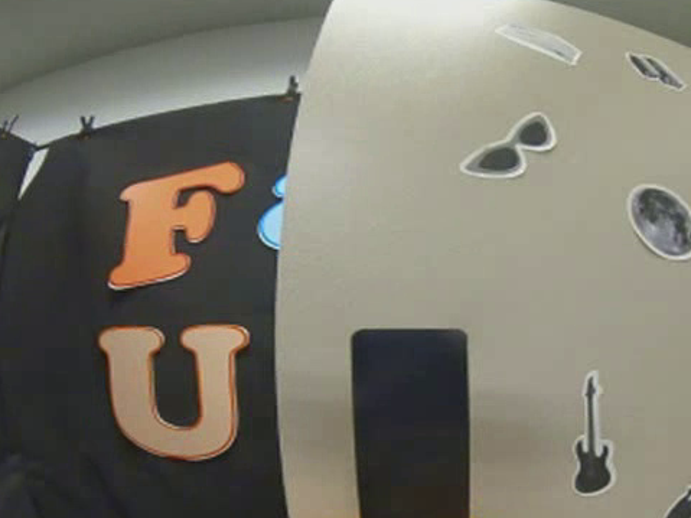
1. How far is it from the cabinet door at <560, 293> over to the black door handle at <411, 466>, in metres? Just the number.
0.103
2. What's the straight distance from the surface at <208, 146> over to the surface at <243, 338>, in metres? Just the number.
0.454
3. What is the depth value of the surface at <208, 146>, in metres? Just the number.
0.903
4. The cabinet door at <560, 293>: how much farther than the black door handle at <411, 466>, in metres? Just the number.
0.060
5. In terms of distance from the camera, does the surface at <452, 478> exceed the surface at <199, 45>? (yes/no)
No.
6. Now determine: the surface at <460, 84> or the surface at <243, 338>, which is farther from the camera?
surface at <243, 338>
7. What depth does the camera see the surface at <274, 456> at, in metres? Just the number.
0.700
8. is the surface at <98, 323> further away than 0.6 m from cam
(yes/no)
Yes.
